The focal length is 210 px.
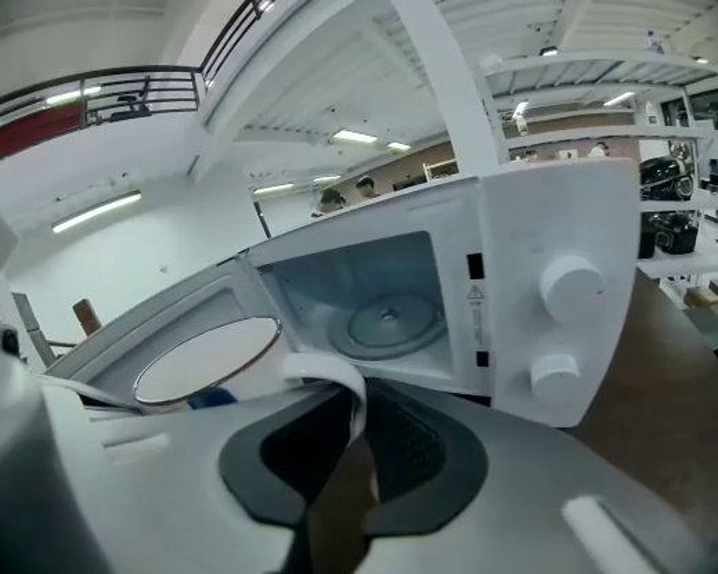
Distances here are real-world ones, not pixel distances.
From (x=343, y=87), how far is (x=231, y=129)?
1.452 metres

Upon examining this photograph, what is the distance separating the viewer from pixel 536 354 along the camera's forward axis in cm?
12.2

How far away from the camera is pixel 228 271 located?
28.0cm

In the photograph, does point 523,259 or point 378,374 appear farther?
point 378,374

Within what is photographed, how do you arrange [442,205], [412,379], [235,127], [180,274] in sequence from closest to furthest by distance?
1. [442,205]
2. [412,379]
3. [235,127]
4. [180,274]

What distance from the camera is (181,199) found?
256.6 cm

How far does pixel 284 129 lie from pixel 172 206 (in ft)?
6.866

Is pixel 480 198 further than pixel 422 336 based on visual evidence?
No

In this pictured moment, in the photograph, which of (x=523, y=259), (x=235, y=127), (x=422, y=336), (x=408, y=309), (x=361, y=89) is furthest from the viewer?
(x=361, y=89)

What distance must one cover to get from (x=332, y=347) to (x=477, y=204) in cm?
30.1

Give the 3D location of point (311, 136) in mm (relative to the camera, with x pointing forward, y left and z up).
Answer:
(3127, 826, 2622)

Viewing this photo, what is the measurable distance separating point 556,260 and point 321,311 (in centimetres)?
40.2

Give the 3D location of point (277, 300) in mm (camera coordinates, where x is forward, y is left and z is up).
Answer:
(341, 138, -24)

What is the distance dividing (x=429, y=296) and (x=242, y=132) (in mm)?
3148

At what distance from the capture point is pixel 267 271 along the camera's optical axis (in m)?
0.329

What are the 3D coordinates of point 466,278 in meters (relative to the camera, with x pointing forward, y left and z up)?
(0.157, -0.087, 0.006)

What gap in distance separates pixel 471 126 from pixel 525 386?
1.155m

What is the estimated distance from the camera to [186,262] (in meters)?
2.655

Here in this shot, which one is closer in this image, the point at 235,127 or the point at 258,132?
the point at 235,127

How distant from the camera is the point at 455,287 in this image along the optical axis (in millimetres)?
165

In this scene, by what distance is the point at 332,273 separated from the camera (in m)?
0.478

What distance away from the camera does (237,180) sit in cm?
335.8

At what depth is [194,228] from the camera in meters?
2.758
